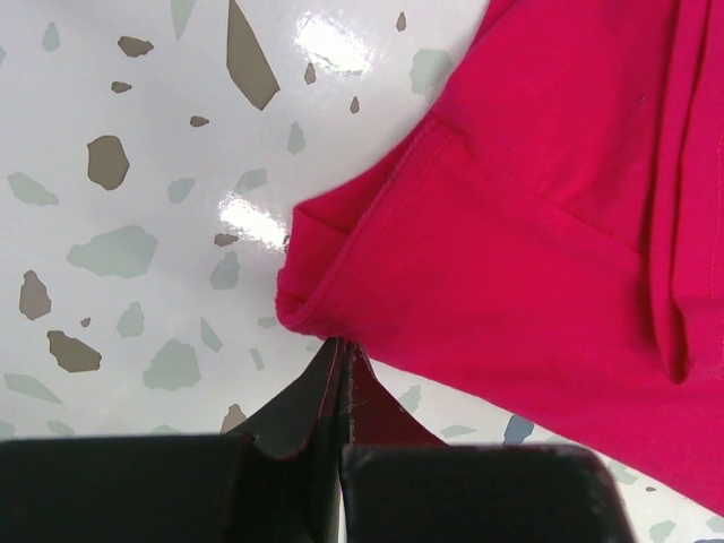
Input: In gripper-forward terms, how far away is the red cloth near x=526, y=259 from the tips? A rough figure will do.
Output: Around 0.03 metres
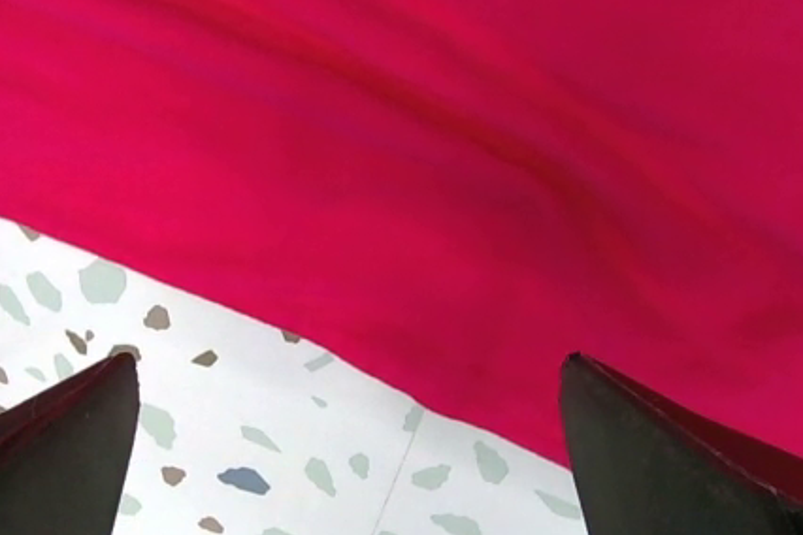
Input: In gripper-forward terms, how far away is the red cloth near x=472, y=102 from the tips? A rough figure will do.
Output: Around 0.07 metres
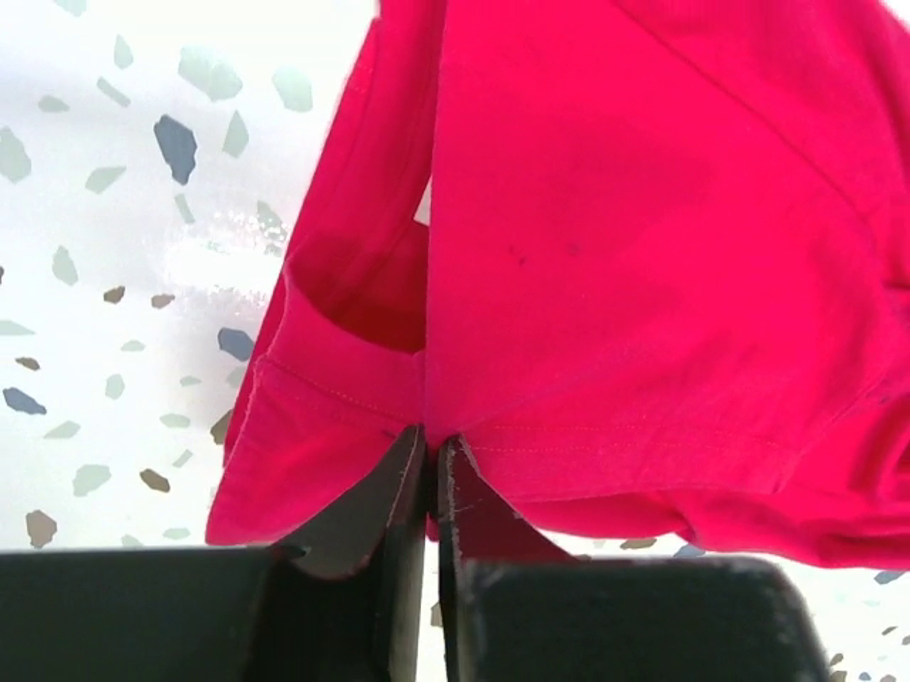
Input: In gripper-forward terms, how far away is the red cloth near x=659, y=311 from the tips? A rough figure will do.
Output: Around 0.08 metres
